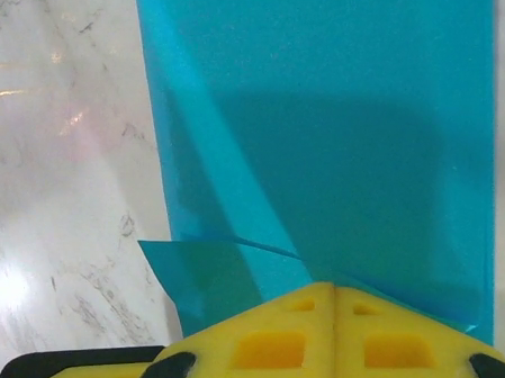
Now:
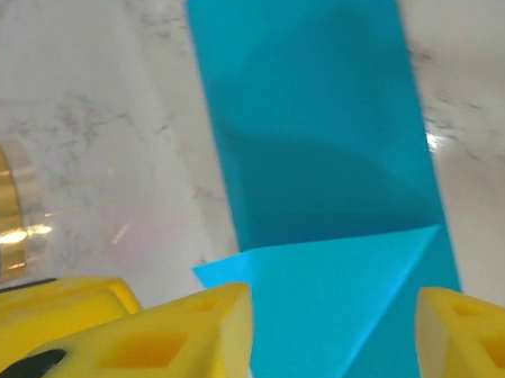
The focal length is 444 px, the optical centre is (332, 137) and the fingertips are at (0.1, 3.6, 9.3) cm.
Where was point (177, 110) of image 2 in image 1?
[103, 5]
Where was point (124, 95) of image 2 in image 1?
out of view
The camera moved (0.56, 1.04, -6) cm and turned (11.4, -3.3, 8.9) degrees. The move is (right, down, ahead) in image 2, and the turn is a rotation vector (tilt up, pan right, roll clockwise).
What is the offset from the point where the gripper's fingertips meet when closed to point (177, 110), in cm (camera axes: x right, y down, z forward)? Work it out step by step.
In image 1: (103, 5)
Lens distortion: small
Corrected for the turn = (103, 5) rotated by (-11.4, 3.3, -8.9) degrees = (131, 131)
Parallax in x = 131 - 177 = -46 px
Pixels from centre = 131 - 332 = -201 px
Depth = (focal length · move right - pixels from centre · move ahead) / parallax = (444 · 0.56 - (-201) · (-6)) / (-46) = (248.64 - 1206) / (-46) = -957.36 / (-46) = 20.8 cm
Right of the camera = (x - centre x) · depth / focal length = (177 - 332) · 20.8 / 444 = -7.3 cm
Down from the camera = (y - centre y) · depth / focal length = (110 - 137) · 20.8 / 444 = -1.3 cm
From the fingertips = (right, down, depth) - fingertips = (-7.3, -1.3, 20.8) - (0.1, 3.6, 9.3) = (-7.4, -4.9, 11.5) cm
Is that point where the fingertips would close? no
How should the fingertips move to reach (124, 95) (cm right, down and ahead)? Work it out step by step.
In image 1: out of view, so can't triangulate
Depth by eye ≈ 24.6 cm
Right of the camera = (x - centre x) · depth / focal length = (124 - 332) · 24.6 / 444 = -11.5 cm
Down from the camera = (y - centre y) · depth / focal length = (95 - 137) · 24.6 / 444 = -2.3 cm
From the fingertips = (right, down, depth) - fingertips = (-11.5, -2.3, 24.6) - (0.1, 3.6, 9.3) = (-11.6, -5.9, 15.3) cm
Is that point where the fingertips would close? no
